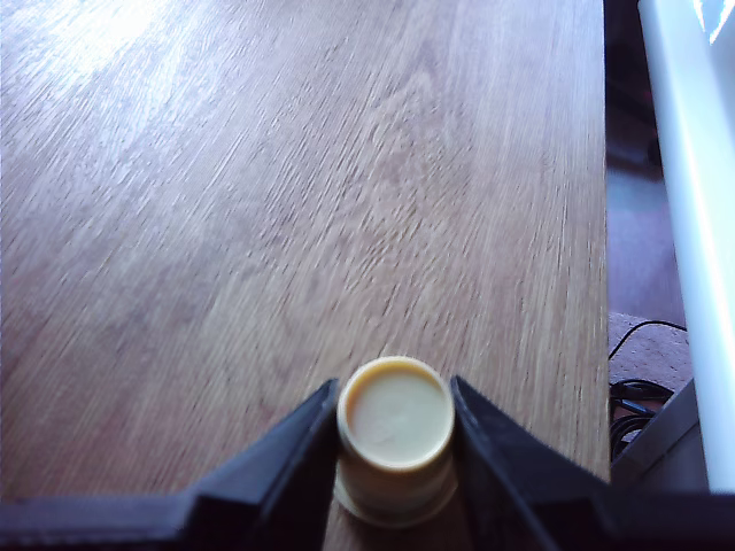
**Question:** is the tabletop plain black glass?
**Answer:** No, it's brown wood grain.

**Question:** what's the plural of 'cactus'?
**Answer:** Cacti or cactuses.

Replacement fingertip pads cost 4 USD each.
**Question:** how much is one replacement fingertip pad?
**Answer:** One pad costs 4 USD.

**Question:** I need to know: is pixel x=557, y=255 over 40 centimeters from the camera? Return a boolean.
**Answer:** False

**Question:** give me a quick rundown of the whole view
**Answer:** A dark two-fingered gripper at the bottom of the frame is around a small round cream-colored object, over a wood-grain surface. Bright light glares off the upper left. Past the right edge of the surface there's a pale white bar and some dark cables lower down.

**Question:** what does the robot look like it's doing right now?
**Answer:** It seems to be gripping or picking up a small round cream object at the wooden surface.

**Question:** Depth ordering question: pixel x=227, y=413 in front of the coffee capsule located at x=397, y=431 relative to the camera? Return a boolean.
**Answer:** False

